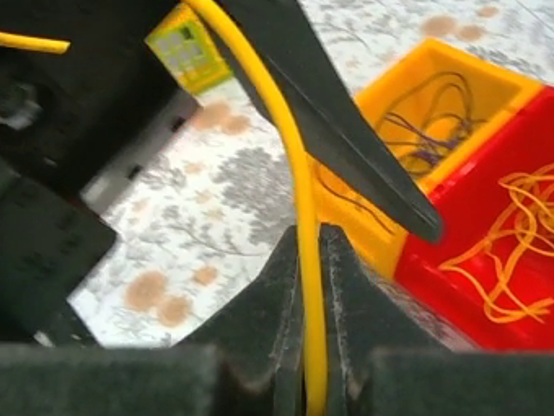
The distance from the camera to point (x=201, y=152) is 67 centimetres.
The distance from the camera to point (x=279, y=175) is 61 centimetres.
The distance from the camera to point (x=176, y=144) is 69 centimetres.
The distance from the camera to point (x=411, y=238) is 44 centimetres.
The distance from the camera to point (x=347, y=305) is 10 centimetres.
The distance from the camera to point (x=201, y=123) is 70 centimetres.
